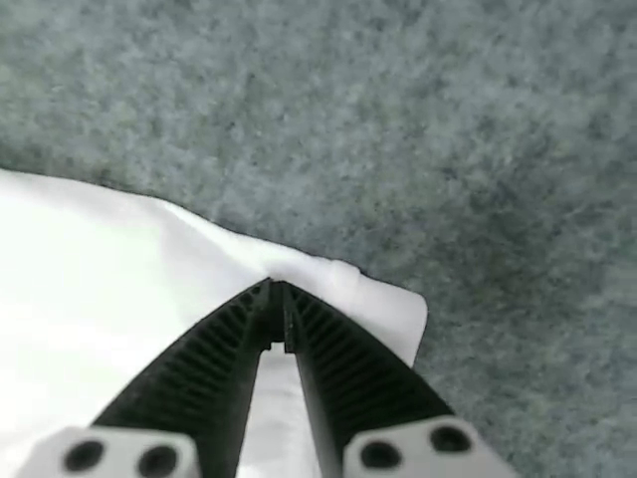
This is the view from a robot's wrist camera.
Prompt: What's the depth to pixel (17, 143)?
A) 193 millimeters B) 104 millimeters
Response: B

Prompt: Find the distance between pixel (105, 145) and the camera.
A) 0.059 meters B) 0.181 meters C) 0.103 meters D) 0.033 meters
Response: C

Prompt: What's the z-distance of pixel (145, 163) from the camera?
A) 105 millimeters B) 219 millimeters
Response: A

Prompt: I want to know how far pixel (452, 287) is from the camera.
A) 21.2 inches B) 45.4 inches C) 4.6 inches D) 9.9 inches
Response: C

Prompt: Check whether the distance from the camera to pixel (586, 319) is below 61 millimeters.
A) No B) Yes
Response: A

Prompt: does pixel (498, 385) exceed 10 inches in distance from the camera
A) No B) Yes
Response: A

